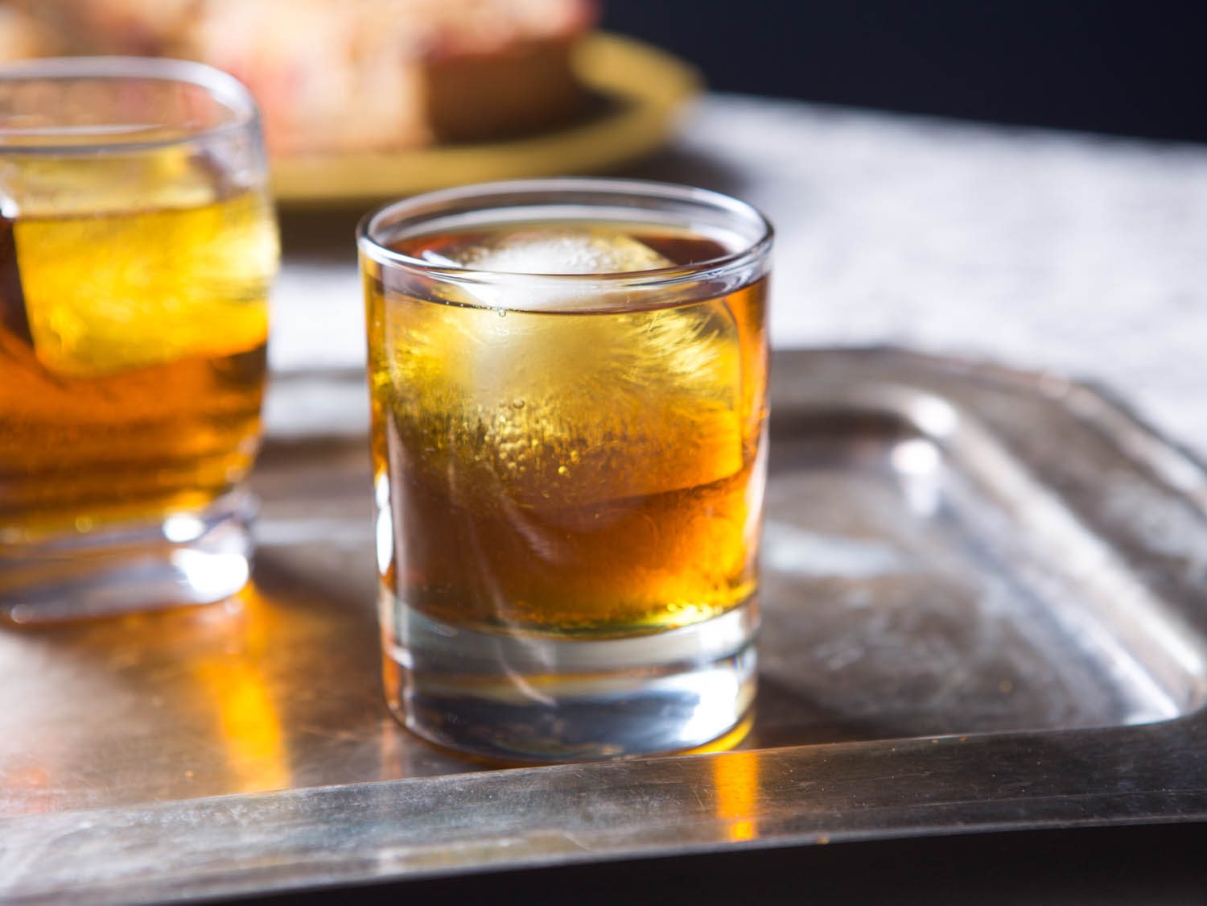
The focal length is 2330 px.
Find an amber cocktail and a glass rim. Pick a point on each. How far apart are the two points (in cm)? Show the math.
Amber cocktail: pixel (569, 461), depth ≈ 40.2 cm
Glass rim: pixel (562, 188), depth ≈ 45.3 cm
Difference in the image plane ≈ 5.3 cm
Depth difference = 45.3 − 40.2 = 5.1 cm
Total distance = √(difference in the image plane² + depth difference²) = √(5.3² + 5.1²) = 7.4 cm
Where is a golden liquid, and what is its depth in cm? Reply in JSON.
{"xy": [570, 456], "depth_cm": 40.2}
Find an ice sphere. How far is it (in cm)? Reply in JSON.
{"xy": [566, 401], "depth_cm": 39.8}
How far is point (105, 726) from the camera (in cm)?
43.9
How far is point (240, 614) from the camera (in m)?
0.486
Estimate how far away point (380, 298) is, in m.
0.413
